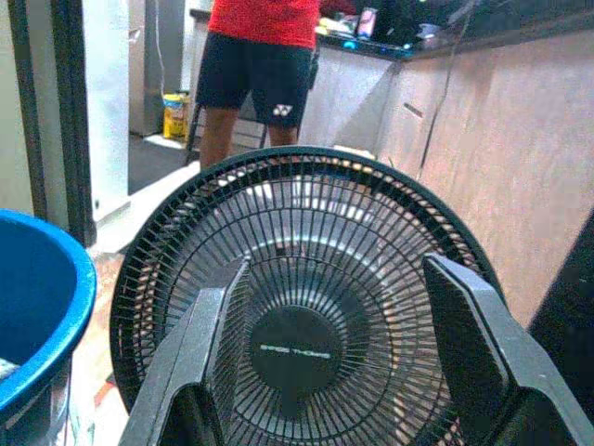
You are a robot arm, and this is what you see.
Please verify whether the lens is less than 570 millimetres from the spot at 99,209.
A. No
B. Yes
A
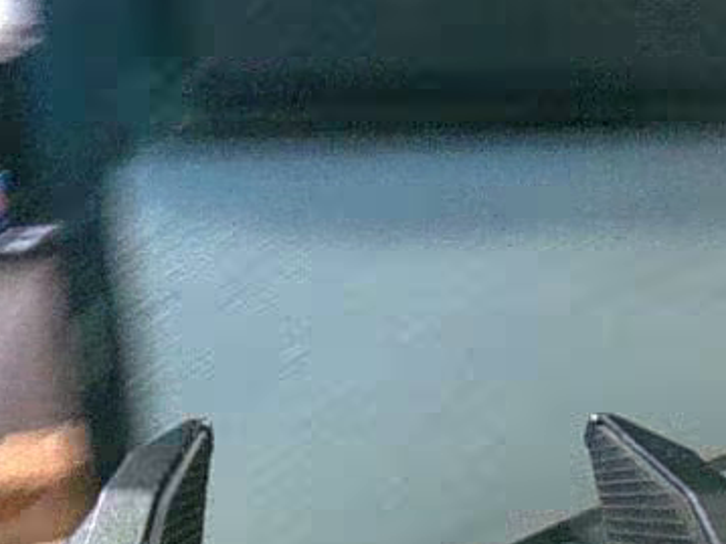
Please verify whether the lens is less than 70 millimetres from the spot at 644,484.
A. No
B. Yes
A
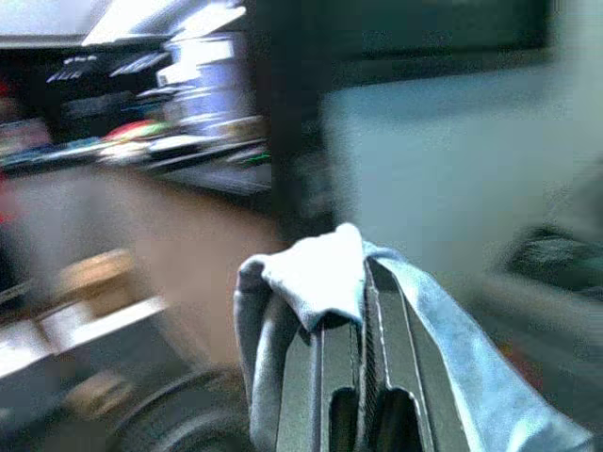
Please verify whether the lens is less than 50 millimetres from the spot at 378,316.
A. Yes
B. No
B
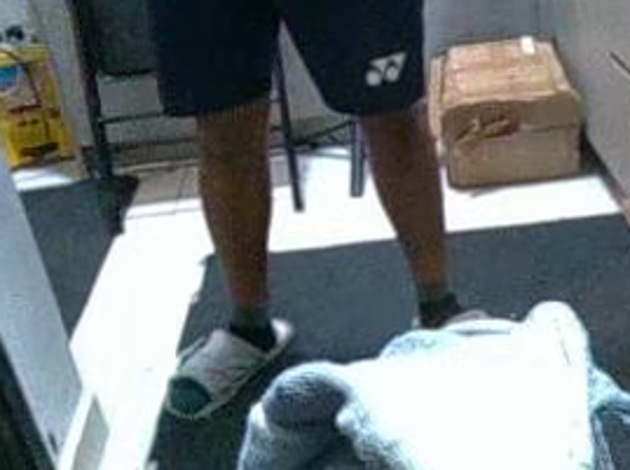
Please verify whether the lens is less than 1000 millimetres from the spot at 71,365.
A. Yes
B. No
B
